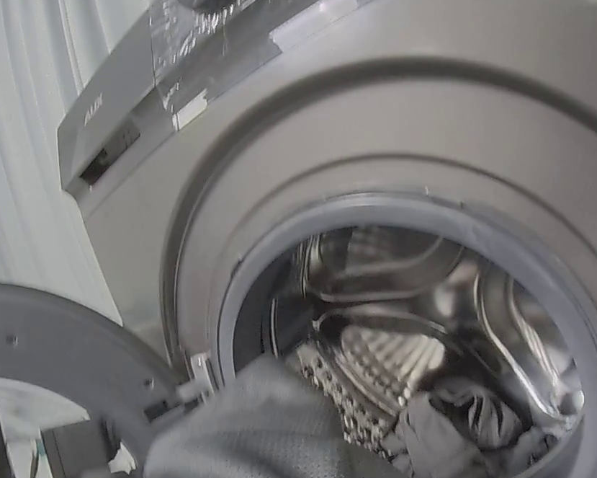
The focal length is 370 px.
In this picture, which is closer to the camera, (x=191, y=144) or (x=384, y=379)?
(x=191, y=144)

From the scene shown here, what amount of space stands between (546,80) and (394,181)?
95mm

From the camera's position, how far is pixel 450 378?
0.475 meters

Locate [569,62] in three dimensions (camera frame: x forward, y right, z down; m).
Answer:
(0.150, 0.122, -0.091)

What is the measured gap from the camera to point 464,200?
0.638ft

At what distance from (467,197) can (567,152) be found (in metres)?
0.056

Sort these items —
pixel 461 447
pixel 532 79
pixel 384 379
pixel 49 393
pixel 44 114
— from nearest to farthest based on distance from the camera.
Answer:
1. pixel 532 79
2. pixel 49 393
3. pixel 461 447
4. pixel 384 379
5. pixel 44 114

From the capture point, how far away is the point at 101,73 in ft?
1.140

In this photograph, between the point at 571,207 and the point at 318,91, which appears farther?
the point at 318,91

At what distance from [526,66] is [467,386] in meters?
0.406

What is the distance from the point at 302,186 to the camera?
0.252 m

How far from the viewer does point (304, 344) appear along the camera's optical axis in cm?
61.3

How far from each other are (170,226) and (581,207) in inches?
11.74

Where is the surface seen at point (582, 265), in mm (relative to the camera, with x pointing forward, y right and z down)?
(164, 146, 5)

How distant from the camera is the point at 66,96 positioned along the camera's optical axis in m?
1.268

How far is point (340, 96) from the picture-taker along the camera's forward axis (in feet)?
0.727

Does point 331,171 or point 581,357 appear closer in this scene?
point 581,357

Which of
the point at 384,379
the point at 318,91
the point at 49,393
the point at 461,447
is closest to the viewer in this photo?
the point at 318,91

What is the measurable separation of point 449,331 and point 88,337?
44.6 centimetres

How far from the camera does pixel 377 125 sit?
21.5cm

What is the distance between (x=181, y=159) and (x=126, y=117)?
7.2 centimetres

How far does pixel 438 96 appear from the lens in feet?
0.629

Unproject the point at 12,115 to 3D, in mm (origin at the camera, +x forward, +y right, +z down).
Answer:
(1537, -1306, -649)
